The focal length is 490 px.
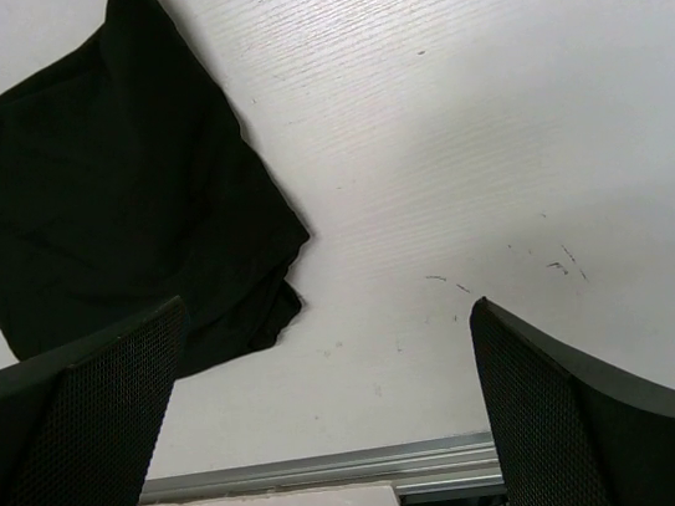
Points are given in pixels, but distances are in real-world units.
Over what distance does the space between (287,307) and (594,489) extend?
13.02 inches

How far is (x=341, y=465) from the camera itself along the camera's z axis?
454 millimetres

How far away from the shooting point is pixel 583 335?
1.166 feet

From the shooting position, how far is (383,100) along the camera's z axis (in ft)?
1.107

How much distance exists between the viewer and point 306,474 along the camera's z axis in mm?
468

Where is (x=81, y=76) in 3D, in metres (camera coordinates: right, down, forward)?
(-0.198, -0.136, 0.376)

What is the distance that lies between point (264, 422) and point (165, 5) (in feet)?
1.185

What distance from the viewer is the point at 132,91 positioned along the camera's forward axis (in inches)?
13.43

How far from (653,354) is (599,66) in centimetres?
20.8

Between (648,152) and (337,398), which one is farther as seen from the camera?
(337,398)

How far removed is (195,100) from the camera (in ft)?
1.167

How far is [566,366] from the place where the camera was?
0.091 m

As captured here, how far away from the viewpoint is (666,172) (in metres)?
0.307

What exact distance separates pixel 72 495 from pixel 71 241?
386mm

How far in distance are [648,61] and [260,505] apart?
49.9 cm

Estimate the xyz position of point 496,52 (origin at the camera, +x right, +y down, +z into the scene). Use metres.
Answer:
(0.103, -0.129, 0.310)

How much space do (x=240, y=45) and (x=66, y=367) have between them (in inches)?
12.32

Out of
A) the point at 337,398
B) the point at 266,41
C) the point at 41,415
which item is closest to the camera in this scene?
the point at 41,415

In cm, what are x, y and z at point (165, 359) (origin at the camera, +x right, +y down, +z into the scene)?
(-4.8, 3.0, 13.6)

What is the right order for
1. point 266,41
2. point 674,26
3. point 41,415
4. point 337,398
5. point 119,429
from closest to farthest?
point 41,415, point 119,429, point 674,26, point 266,41, point 337,398

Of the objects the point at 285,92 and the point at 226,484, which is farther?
the point at 226,484

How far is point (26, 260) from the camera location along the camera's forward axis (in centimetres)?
45.0

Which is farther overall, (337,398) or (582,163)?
(337,398)
